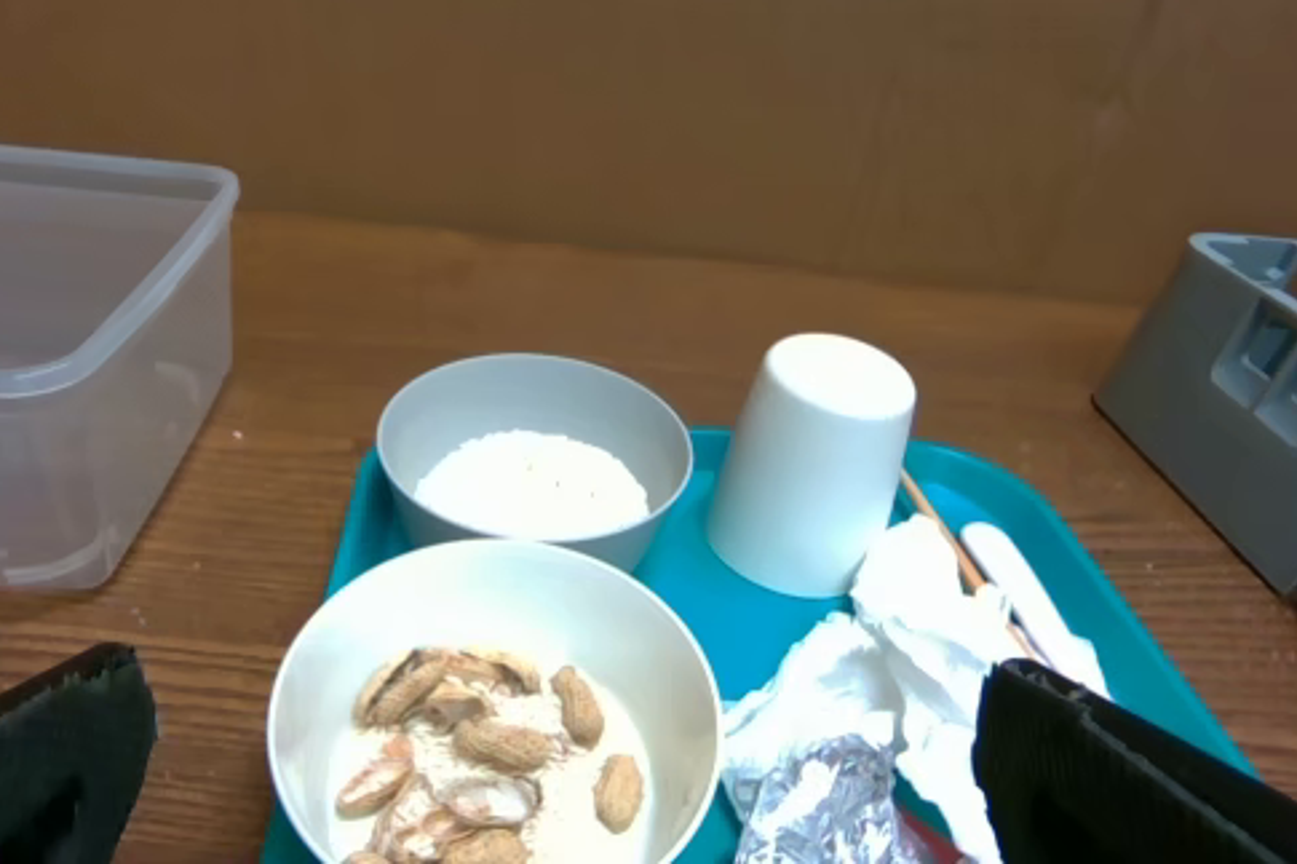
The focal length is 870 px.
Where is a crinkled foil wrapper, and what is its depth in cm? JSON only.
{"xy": [816, 809], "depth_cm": 23.3}
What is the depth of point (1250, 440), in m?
0.400
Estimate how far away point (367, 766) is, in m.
0.253
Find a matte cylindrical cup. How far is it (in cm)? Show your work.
Pixel: (798, 514)
Endpoints: (773, 589), (856, 340)
Size in the image = √((856 − 773)² + (589 − 340)²) = 262 px
Real size ≈ 10.1 cm
Distance = focal length × real size / size in the image = 870 × 10.1 / 262 = 33.5 cm
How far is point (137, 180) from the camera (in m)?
0.380
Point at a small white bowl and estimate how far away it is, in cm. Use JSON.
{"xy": [506, 595], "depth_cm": 28.3}
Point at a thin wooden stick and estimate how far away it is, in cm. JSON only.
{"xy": [966, 565], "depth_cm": 33.9}
